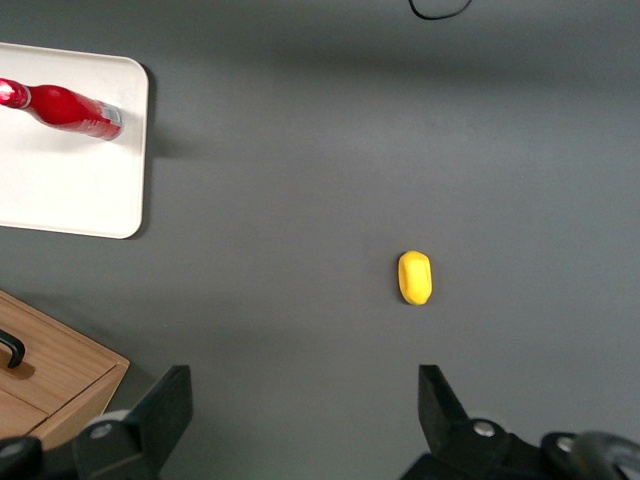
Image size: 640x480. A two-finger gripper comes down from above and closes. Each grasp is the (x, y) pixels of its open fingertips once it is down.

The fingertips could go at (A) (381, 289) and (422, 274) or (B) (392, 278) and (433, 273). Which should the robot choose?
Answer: B

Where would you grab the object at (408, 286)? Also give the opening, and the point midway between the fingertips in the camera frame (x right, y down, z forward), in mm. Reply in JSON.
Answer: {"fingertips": [[391, 275], [433, 274]], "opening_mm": 64, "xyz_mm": [135, 54, 593]}

